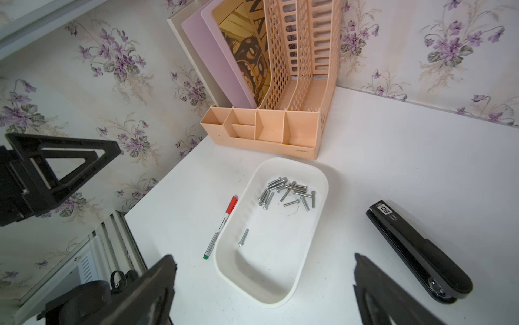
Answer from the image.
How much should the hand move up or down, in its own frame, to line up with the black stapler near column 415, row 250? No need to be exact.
The gripper should go 141 mm down.

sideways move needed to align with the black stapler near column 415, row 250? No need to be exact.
I'd say 228 mm right.

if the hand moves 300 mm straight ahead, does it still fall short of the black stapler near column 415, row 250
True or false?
False.

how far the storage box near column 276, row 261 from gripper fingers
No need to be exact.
Around 294 mm to the storage box near column 276, row 261.

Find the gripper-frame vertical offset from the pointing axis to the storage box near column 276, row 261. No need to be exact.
Move the gripper 234 mm down.

